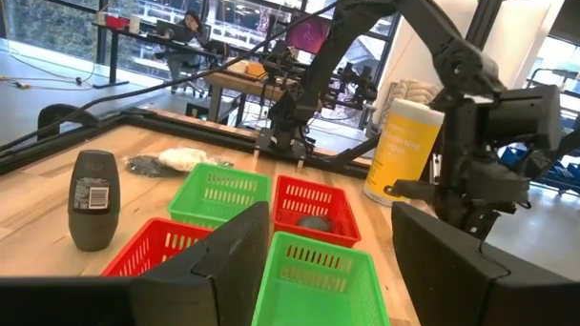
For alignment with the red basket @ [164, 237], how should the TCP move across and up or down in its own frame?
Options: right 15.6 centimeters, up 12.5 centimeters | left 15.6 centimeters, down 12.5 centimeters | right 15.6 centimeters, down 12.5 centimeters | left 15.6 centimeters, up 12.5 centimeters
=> left 15.6 centimeters, down 12.5 centimeters
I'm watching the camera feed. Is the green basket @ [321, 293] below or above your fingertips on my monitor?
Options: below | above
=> below
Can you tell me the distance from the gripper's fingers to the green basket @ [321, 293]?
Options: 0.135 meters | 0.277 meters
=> 0.277 meters
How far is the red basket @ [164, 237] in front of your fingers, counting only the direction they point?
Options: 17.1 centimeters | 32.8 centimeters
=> 17.1 centimeters
